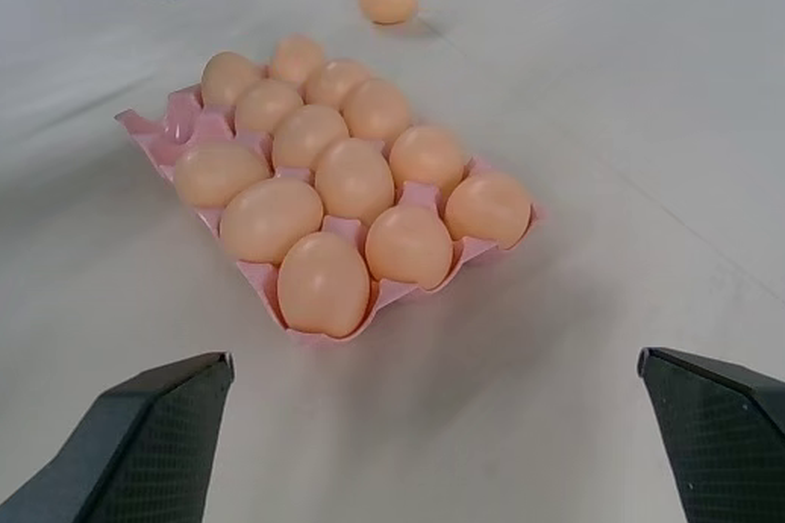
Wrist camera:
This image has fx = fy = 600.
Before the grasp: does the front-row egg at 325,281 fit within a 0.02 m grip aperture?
Nope.

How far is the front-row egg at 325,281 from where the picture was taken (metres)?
0.253

